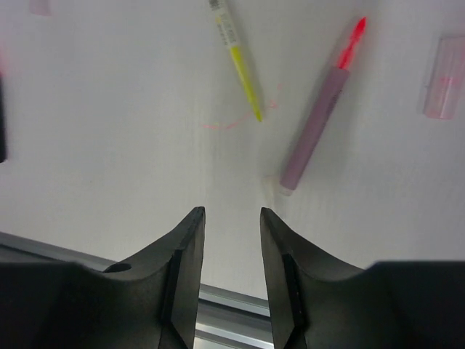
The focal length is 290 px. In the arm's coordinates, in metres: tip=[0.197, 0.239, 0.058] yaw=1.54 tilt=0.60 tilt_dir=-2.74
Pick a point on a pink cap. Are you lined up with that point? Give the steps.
Pink cap: at (446, 83)
Where the gripper would land if it went straight down: (253, 182)
Offset right in the image ≈ 0.103 m
Offset up in the image ≈ 0.064 m
Image right, in the arm's axes = (cos(yaw), sin(yaw)) = (cos(1.54), sin(1.54)) = (0.031, 1.000)
Image up, in the arm's axes = (-sin(yaw), cos(yaw)) = (-1.000, 0.031)
Move = offset right × image right + offset up × image up = 0.103 × (0.031, 1.000) + 0.064 × (-1.000, 0.031) = (-0.061, 0.105) m
Goal = tip + move = (0.197, 0.239) + (-0.061, 0.105) = (0.136, 0.344) m
Distance to move = √((-0.061)² + 0.105²) = 0.121 m
Lined up (within 0.02 m)? 0.121 ≥ 0.02, so no
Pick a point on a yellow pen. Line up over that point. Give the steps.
Yellow pen: at (225, 25)
Where the gripper would land if it went straight down: (253, 182)
Offset right in the image ≈ -0.015 m
Offset up in the image ≈ 0.097 m
Image right, in the arm's axes = (cos(yaw), sin(yaw)) = (cos(1.54), sin(1.54)) = (0.031, 1.000)
Image up, in the arm's axes = (-sin(yaw), cos(yaw)) = (-1.000, 0.031)
Move = offset right × image right + offset up × image up = -0.015 × (0.031, 1.000) + 0.097 × (-1.000, 0.031) = (-0.097, -0.012) m
Goal = tip + move = (0.197, 0.239) + (-0.097, -0.012) = (0.100, 0.227) m
Distance to move = √((-0.097)² + (-0.012)²) = 0.098 m
Lined up before the move (within 0.02 m)? 0.098 ≥ 0.02, so no
